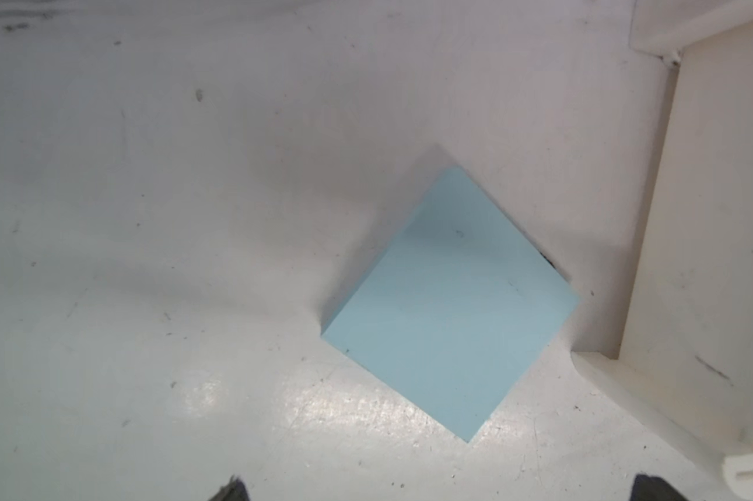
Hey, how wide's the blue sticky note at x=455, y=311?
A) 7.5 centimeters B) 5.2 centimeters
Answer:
A
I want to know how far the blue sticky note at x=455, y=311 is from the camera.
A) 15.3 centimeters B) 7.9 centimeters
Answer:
A
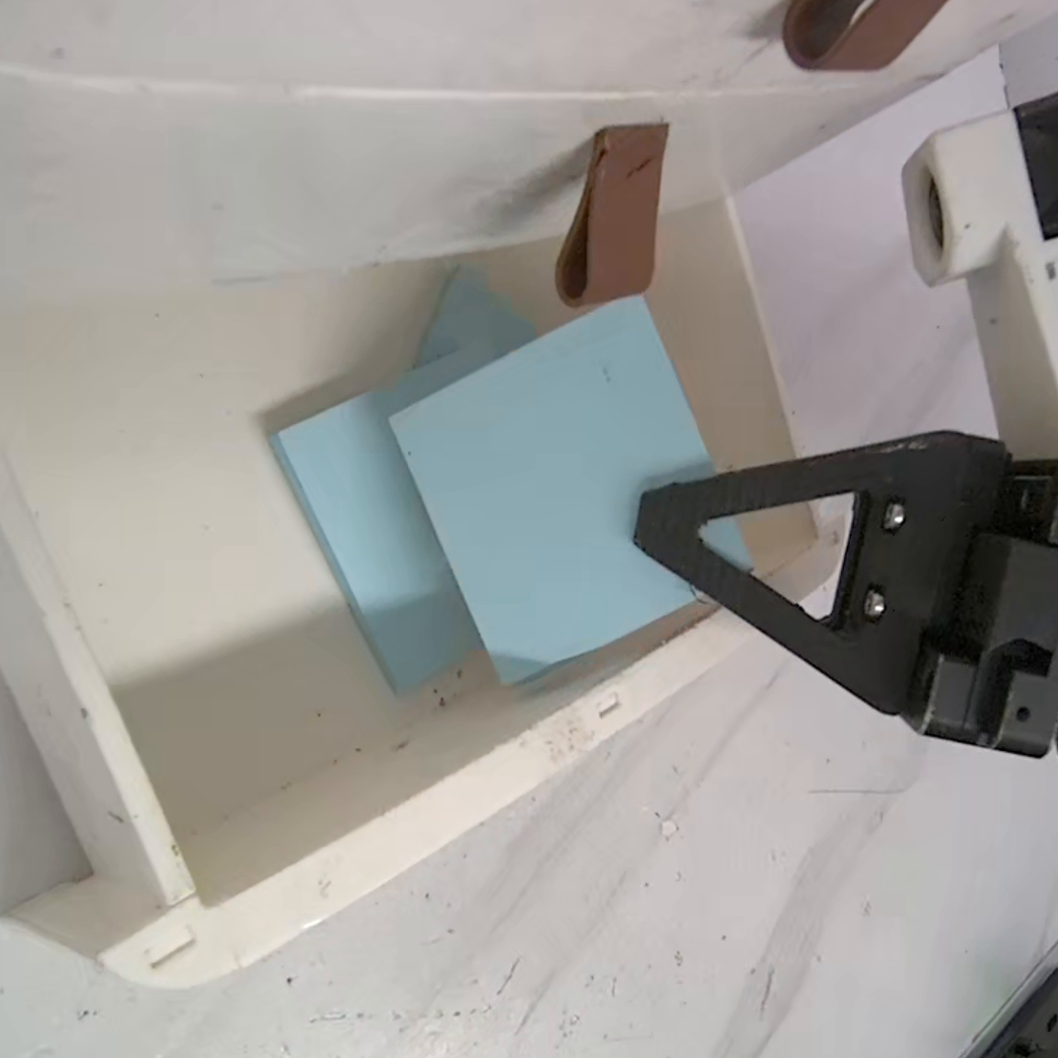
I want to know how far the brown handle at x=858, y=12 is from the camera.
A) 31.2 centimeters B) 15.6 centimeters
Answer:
B
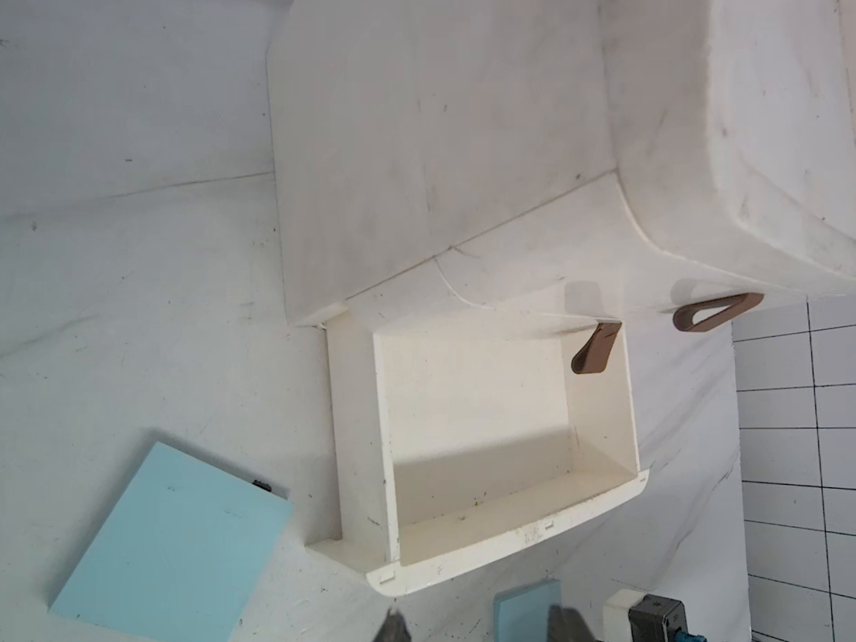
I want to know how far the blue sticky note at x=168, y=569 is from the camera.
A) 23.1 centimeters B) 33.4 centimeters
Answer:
A
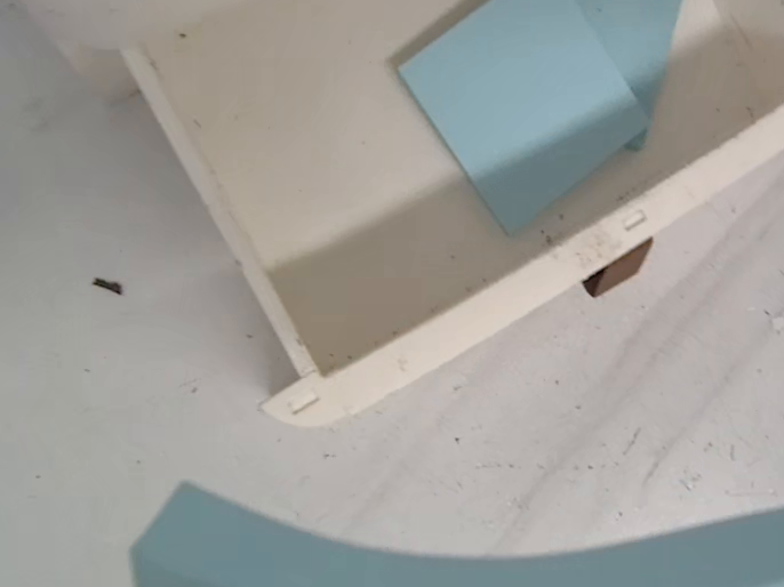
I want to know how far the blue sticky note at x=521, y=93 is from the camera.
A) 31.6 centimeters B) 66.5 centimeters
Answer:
A
